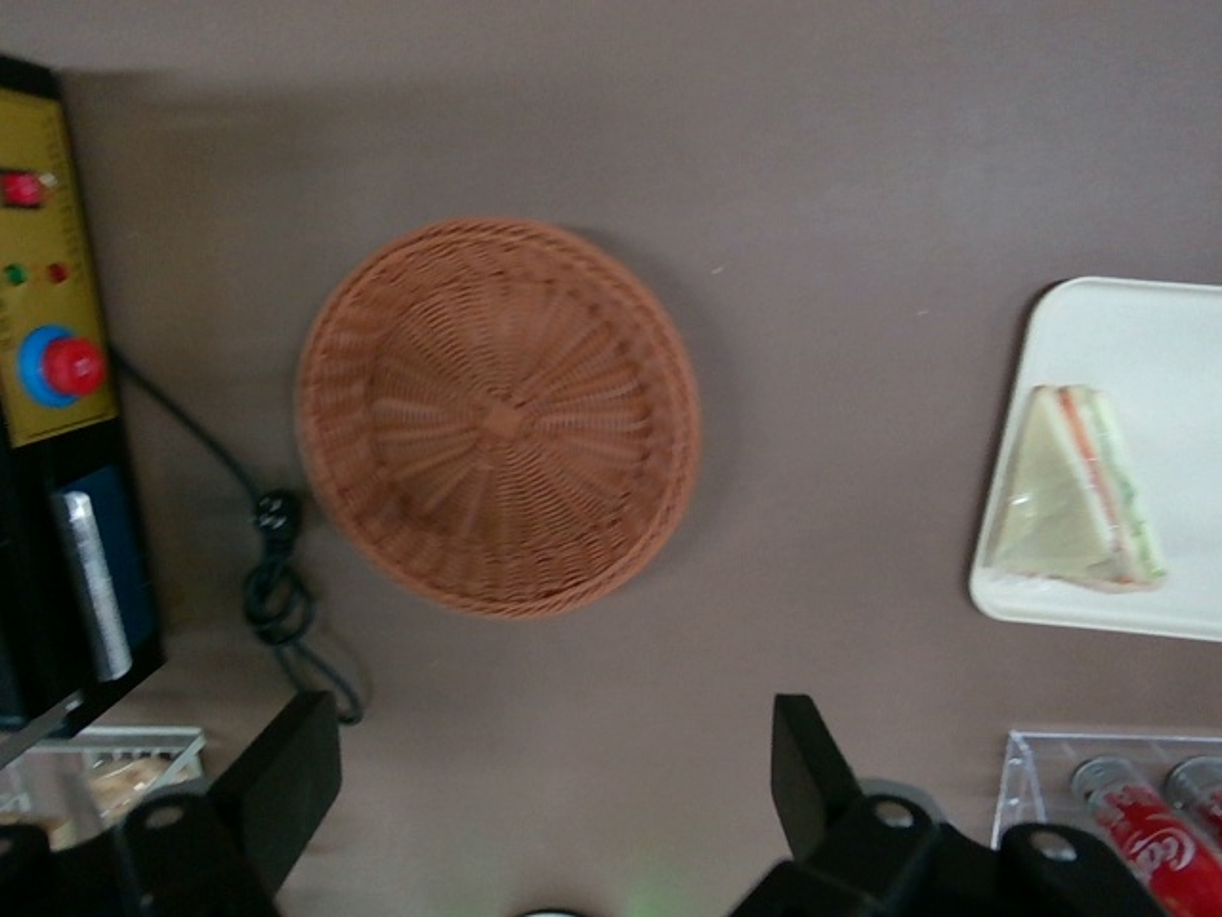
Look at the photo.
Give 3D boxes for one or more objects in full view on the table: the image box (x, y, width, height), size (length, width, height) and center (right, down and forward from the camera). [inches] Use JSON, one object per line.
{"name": "round wicker basket", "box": [298, 220, 401, 397], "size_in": [11.2, 11.1, 2.3], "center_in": [-3.3, -1.0, 21.9]}

